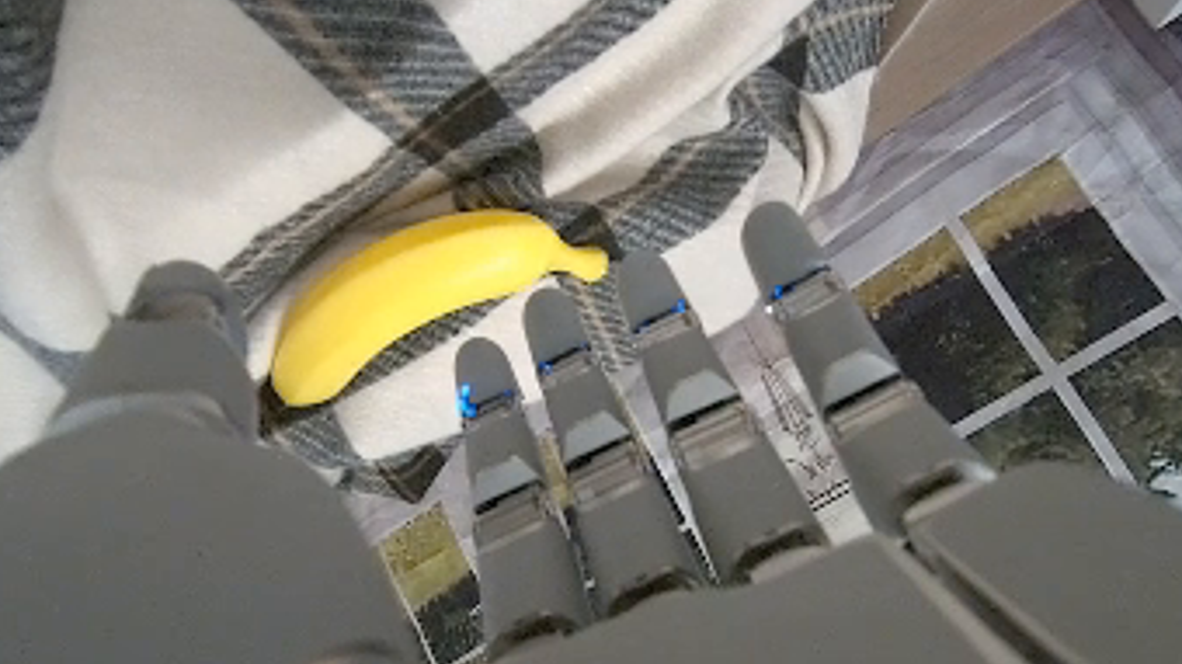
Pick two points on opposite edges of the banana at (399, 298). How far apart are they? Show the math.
Physical span ≈ 13.4 cm
Edges: (274, 354), (554, 230)
Span in the image = √((554 − 274)² + (354 − 230)²) = 306 px
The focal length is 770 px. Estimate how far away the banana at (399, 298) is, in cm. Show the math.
Distance = focal length × physical span ÷ span in the image = 770 × 13.4 ÷ 306 = 33.7 cm
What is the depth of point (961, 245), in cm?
57.3
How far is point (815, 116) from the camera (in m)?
0.404
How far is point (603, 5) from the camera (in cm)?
27.2
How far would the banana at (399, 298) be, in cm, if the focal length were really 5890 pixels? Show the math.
Distance = focal length × physical span ÷ span in the image = 5890 × 13.4 ÷ 306 = 257.9 cm
